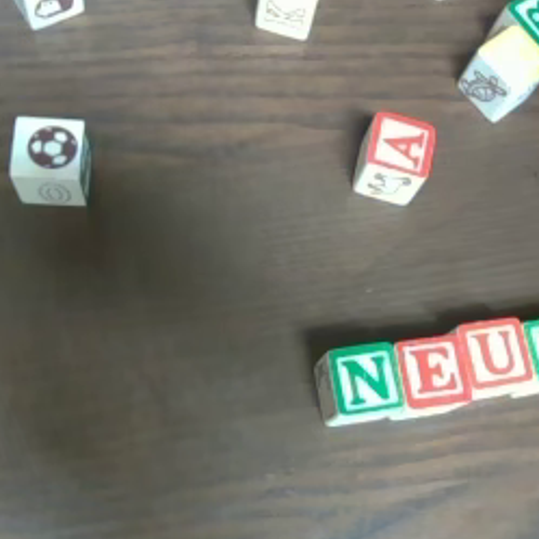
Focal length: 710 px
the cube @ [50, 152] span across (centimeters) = 3
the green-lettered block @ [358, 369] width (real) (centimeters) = 3
